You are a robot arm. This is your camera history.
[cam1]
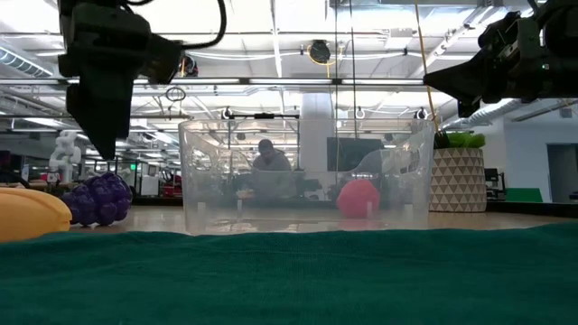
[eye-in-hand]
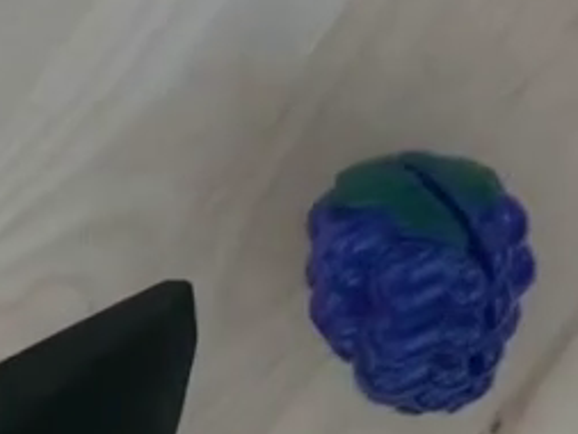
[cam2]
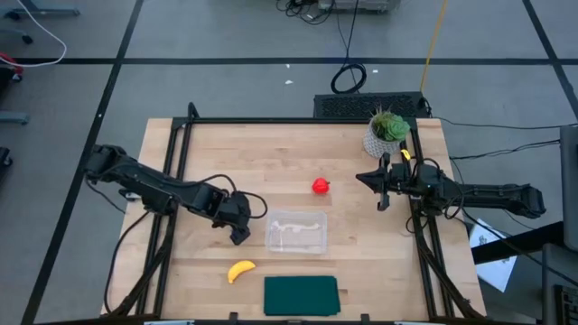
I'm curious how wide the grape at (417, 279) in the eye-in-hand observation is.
around 4.7 centimeters
